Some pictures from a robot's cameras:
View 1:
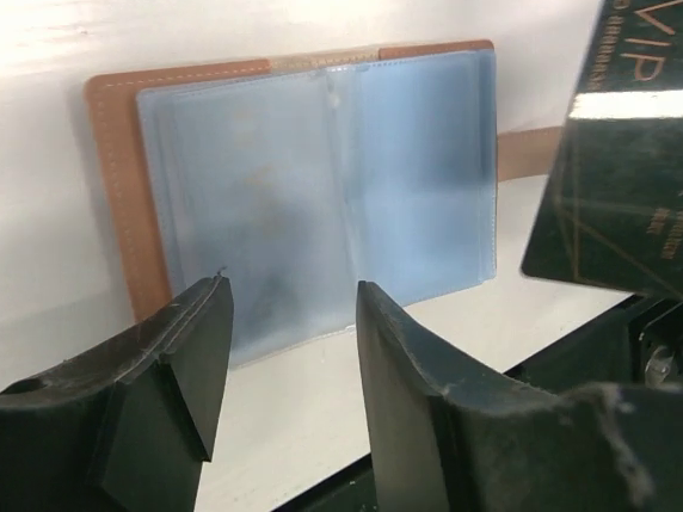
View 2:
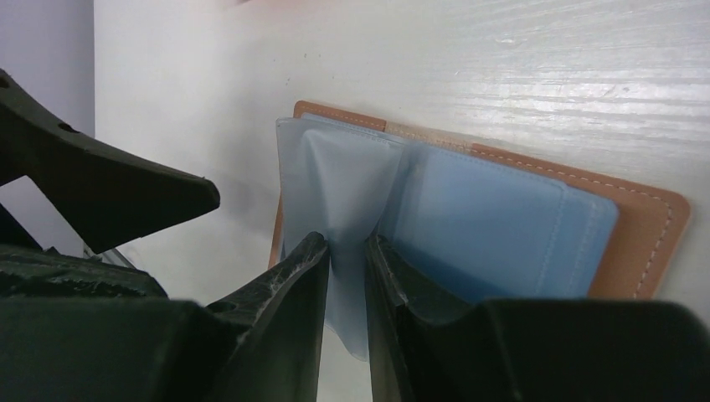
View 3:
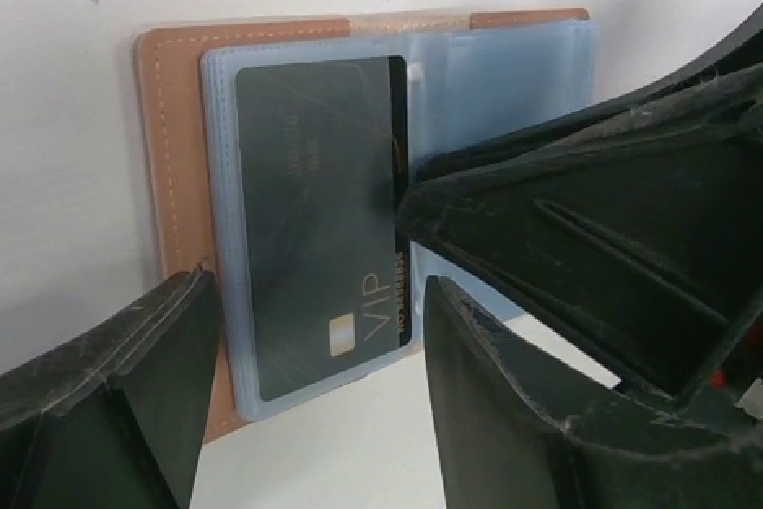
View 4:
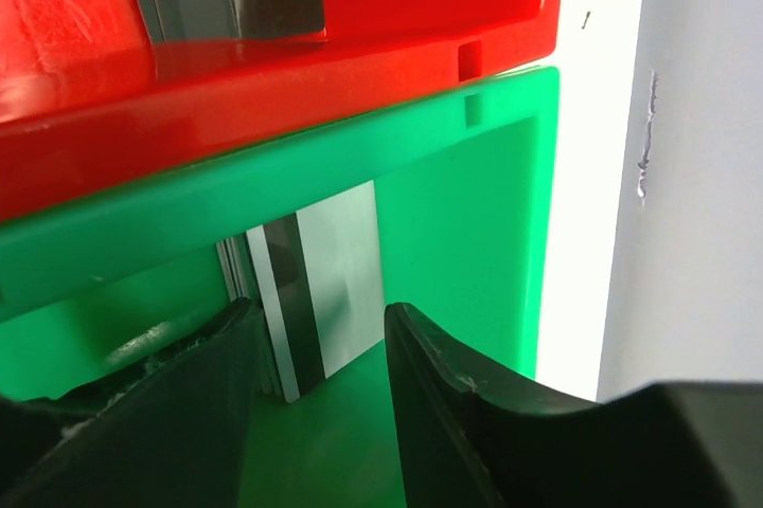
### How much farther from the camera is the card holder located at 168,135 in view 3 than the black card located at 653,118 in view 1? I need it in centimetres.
3.2 centimeters

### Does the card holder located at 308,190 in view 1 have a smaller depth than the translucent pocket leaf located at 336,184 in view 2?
No

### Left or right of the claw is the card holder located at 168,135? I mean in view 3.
Left

